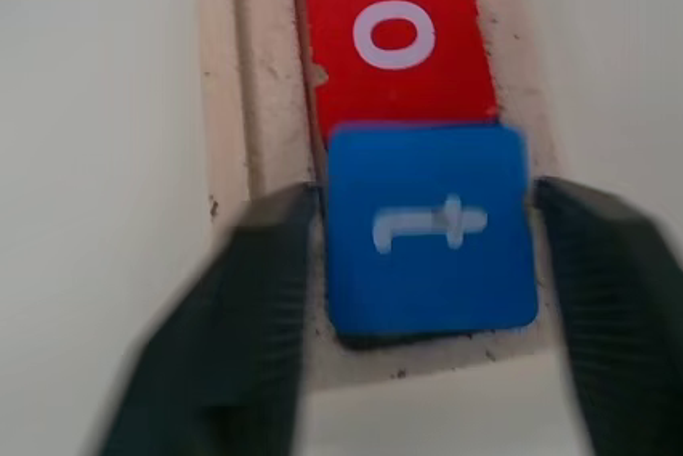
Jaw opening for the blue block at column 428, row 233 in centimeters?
3.0 cm.
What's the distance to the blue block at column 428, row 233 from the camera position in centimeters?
9.2 cm.
